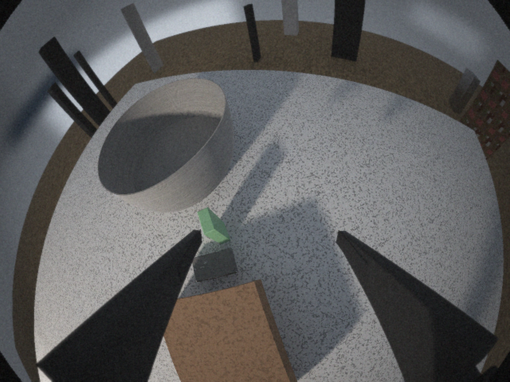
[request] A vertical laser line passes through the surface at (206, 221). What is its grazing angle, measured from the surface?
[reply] 88°
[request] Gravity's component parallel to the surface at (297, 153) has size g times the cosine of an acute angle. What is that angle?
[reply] 90°
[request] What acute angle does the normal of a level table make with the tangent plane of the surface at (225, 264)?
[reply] 90°
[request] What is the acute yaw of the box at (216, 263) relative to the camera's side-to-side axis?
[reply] 17°
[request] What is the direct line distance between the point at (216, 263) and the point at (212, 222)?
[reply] 0.060 metres
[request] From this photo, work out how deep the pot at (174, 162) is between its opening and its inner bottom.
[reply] 0.083 metres
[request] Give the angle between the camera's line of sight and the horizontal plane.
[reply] 63°
